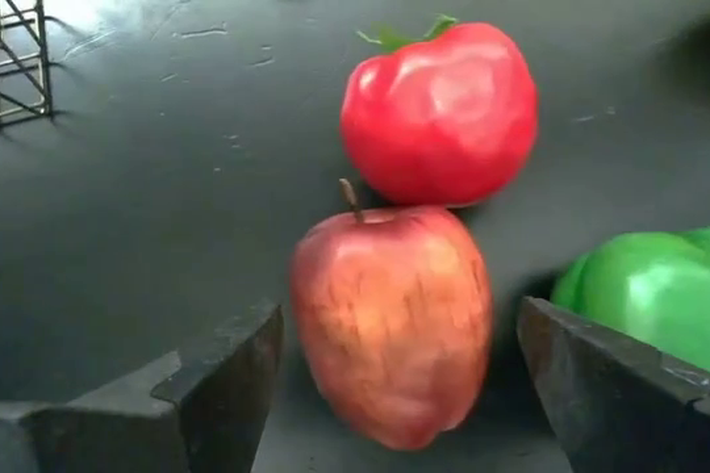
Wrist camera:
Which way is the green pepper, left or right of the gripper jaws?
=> Right.
